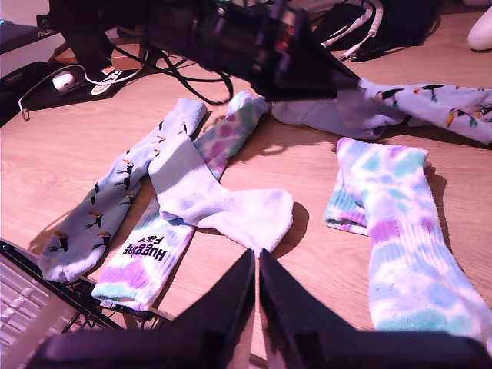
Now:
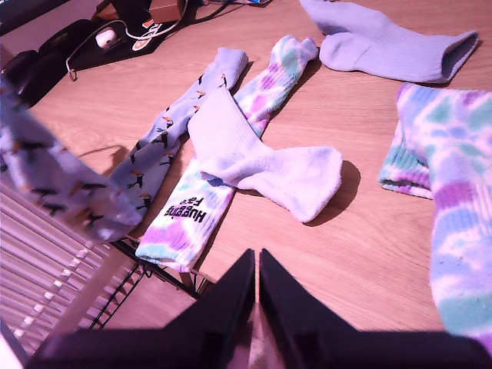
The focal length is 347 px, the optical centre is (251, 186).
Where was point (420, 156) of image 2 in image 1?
[358, 199]
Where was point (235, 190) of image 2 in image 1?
[195, 229]
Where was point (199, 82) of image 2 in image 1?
[159, 128]
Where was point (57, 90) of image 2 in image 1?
[7, 129]
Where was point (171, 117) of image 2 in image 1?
[132, 159]
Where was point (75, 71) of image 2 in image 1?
[28, 111]
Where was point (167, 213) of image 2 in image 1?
[125, 252]
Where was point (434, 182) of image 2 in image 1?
[369, 220]
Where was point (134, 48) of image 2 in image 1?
[92, 92]
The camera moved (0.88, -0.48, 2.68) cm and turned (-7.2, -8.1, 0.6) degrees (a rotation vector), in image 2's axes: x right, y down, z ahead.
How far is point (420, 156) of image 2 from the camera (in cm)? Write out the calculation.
Same point in image 1: (358, 199)
Lens distortion: small
Corrected for the turn = (358, 199) rotated by (7.2, 8.1, -0.6) degrees = (415, 153)
Parallax in x = 415 − 420 = -5 px, too small to triangulate
Depth by eye ≈ 24.3 cm
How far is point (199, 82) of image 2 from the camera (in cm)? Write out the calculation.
Same point in image 1: (159, 128)
Lens distortion: small
Corrected for the turn = (159, 128) rotated by (7.2, 8.1, -0.6) degrees = (207, 85)
Parallax in x = 207 − 199 = 8 px, too small to triangulate
Depth by eye ≈ 49.0 cm
